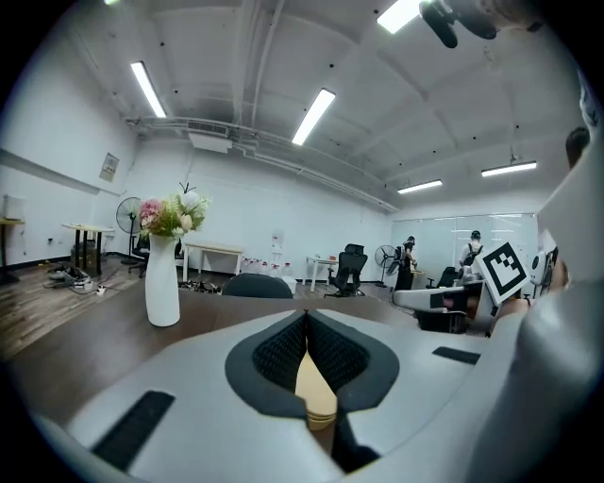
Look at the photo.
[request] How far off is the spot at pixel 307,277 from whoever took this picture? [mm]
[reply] approx. 3472 mm
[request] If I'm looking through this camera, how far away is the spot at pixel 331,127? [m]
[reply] approx. 2.618 m
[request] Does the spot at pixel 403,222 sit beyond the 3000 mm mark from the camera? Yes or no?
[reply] yes
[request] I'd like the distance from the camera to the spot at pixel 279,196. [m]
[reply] approx. 3.289 m
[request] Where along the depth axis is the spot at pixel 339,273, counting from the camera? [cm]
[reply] approx. 230.1 cm
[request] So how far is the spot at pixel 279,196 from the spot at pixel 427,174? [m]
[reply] approx. 4.201 m
